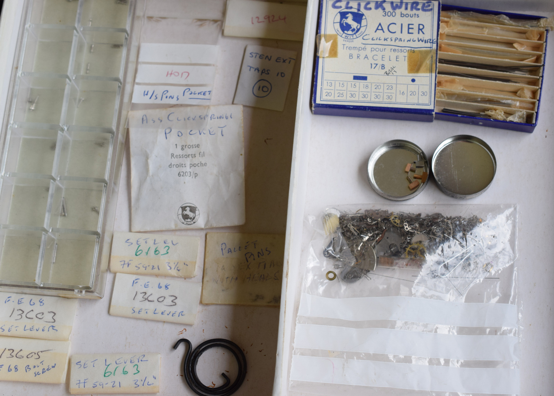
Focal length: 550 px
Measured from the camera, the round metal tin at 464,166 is 30.0 cm away.
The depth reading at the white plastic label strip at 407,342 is 27.8 cm.
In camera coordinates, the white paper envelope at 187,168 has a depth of 32.0 cm.
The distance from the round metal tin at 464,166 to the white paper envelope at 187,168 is 15.5 cm.
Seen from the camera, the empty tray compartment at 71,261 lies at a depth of 30.3 cm.
